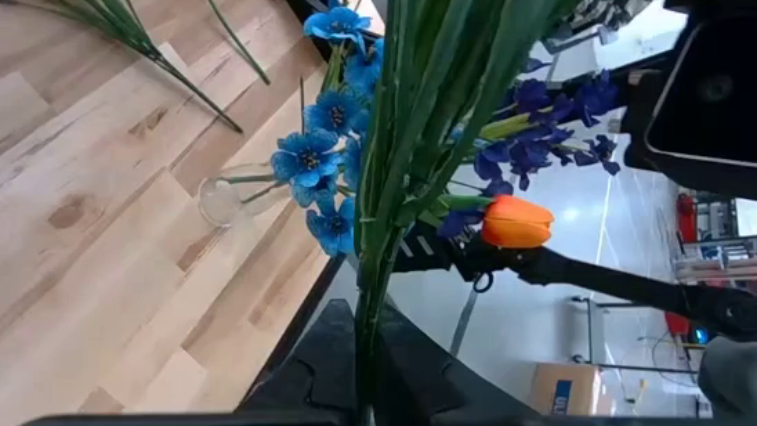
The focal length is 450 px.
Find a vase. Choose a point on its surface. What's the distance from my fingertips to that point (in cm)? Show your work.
Where the fingertips would meet: at (364, 325), depth ≈ 11.0 cm
Vase: at (242, 192), depth ≈ 50.3 cm
Ahead = object depth - fingertip depth = 50.3 - 11.0 = 39.3 cm
Right of the fingertips ≈ -10.1 cm
Down from the fingertips ≈ -8.0 cm
Total distance = √(ahead² + right² + down²) = √(39.3² + (-10.1)² + (-8.0)²) = 41.4 cm
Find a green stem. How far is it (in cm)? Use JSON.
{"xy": [254, 64], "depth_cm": 53.8}
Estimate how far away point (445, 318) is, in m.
2.382
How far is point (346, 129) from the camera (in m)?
0.253
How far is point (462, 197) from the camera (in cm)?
30.9
